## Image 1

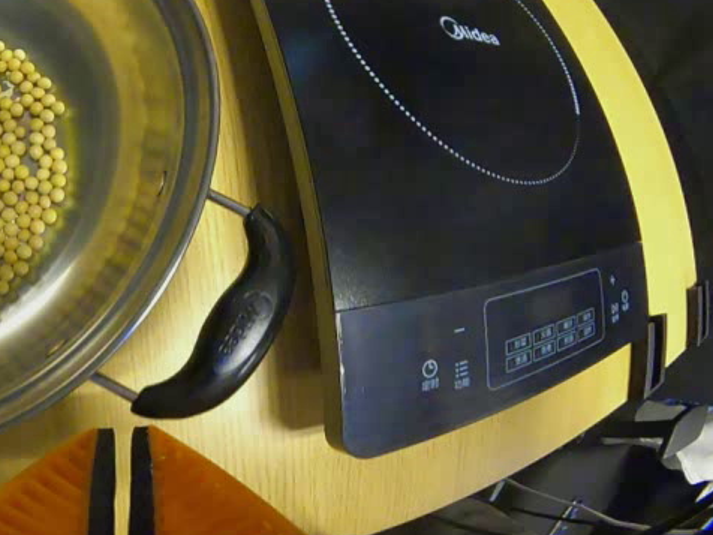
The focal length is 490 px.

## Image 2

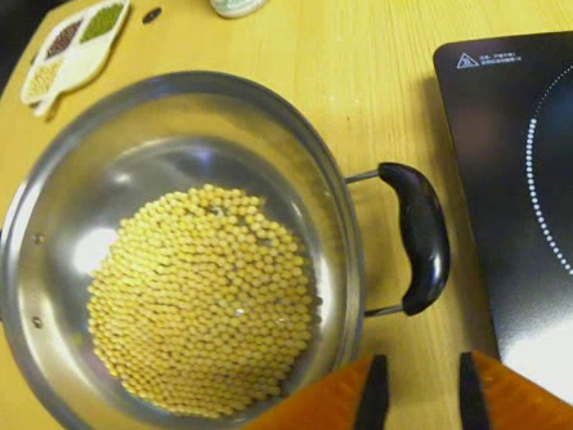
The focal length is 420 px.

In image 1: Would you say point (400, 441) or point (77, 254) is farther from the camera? Point (400, 441).
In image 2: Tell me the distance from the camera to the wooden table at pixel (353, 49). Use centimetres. 32.0 cm.
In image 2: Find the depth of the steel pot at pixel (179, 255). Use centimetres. 29.5 cm.
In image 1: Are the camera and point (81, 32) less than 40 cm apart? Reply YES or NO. YES.
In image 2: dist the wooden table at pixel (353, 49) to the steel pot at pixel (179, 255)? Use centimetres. 23.3 cm.
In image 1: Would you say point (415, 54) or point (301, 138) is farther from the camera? Point (415, 54).
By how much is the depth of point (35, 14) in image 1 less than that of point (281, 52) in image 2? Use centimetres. 18.6 cm.
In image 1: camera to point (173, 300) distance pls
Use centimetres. 20.8 cm.
